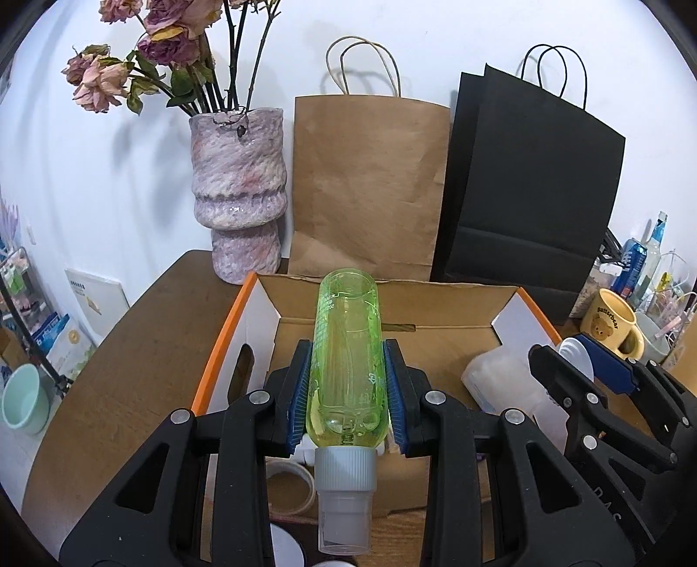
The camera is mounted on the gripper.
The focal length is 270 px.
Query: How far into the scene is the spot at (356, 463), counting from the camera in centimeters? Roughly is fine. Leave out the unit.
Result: 7
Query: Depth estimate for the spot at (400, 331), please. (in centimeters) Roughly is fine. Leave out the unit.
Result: 31
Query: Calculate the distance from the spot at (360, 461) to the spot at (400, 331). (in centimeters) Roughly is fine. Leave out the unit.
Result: 25
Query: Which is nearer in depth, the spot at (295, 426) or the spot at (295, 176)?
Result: spot at (295, 426)
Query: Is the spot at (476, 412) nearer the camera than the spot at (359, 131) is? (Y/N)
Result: Y
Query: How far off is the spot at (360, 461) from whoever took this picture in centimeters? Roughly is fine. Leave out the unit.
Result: 7
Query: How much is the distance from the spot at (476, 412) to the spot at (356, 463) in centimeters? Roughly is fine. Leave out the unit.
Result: 4
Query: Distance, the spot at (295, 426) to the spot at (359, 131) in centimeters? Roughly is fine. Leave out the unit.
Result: 32
